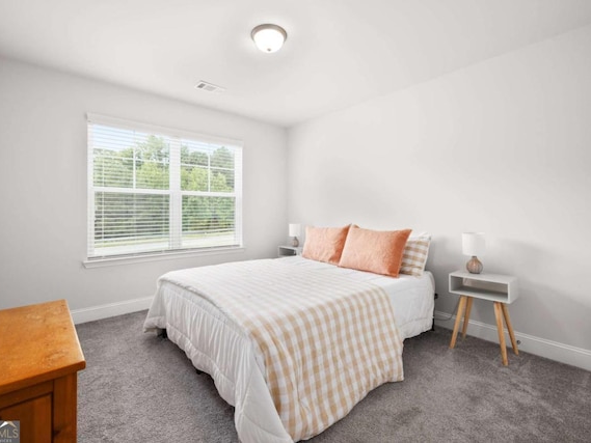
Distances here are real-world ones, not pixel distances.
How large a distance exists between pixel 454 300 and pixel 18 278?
4.20 metres

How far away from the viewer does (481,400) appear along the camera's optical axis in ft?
6.22

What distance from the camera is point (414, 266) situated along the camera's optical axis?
2860 millimetres

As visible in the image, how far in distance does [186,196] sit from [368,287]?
2.61m

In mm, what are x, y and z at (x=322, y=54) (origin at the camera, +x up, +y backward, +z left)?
(1460, -2603, -231)

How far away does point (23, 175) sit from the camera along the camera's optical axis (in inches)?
106

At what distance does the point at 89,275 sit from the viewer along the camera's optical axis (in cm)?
307

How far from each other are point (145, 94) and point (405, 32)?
281cm

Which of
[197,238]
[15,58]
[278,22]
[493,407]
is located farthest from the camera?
[197,238]

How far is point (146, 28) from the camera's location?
222 cm

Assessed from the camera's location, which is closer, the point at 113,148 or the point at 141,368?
the point at 141,368

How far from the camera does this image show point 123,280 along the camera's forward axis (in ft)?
10.8

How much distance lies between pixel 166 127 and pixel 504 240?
3758mm

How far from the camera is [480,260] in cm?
281

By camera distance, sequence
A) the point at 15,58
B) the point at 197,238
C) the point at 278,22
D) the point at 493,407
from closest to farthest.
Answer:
1. the point at 493,407
2. the point at 278,22
3. the point at 15,58
4. the point at 197,238

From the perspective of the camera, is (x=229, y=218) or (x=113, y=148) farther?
(x=229, y=218)

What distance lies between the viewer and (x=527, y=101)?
2573 millimetres

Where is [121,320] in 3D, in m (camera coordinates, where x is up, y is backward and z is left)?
(-1.05, -3.10, 1.86)

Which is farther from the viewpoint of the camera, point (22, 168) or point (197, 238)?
point (197, 238)

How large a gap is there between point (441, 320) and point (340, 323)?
1747 mm

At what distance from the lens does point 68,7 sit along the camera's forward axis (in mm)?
1980

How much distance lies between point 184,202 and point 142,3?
2.22 meters

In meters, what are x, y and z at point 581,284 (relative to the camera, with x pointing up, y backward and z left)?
(-0.49, -2.36, -2.19)
